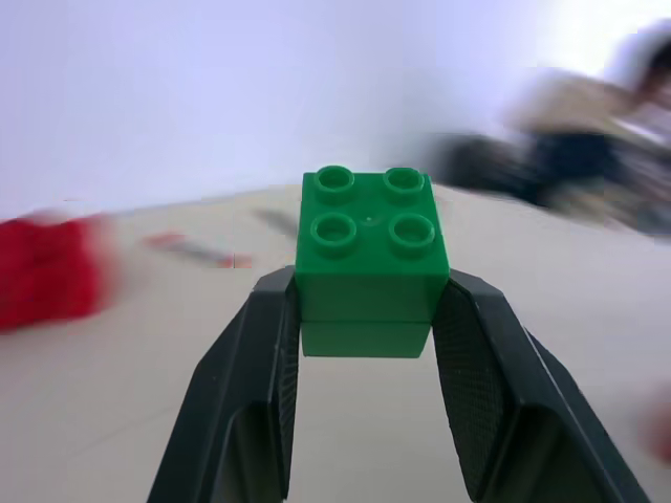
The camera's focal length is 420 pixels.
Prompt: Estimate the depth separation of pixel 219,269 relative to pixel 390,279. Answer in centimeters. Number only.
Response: 37.3

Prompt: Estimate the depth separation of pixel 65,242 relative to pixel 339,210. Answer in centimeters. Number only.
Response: 23.9

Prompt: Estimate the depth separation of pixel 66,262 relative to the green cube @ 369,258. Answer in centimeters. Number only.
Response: 24.8

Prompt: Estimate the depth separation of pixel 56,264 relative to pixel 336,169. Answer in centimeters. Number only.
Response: 23.1

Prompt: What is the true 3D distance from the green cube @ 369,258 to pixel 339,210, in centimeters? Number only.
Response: 1.6

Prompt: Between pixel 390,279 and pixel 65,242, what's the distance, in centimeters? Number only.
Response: 34.2

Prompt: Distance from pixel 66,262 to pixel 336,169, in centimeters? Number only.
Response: 32.4

